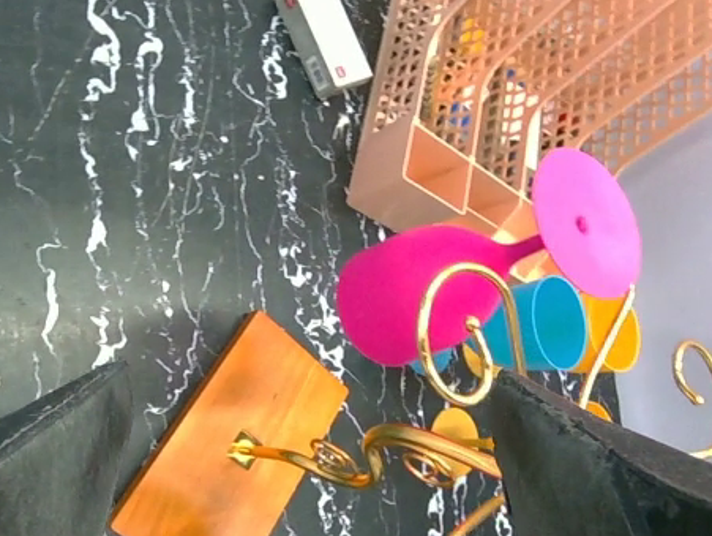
Work out whether pixel column 164, row 184 or pixel column 583, row 87 is the more distant one. pixel column 583, row 87
camera to pixel column 569, row 315 distance pls 582 mm
Depth of pixel column 146, row 249 from the viewer? 504 mm
How far away does pixel column 517, row 296 sit from the point where this was shot? 554 mm
Tell me: pixel column 521, row 119 or pixel column 695, row 203, which is nearer the camera? pixel column 521, row 119
Kindly provide the distance between pixel column 164, row 184 and pixel column 146, row 249. 61 mm
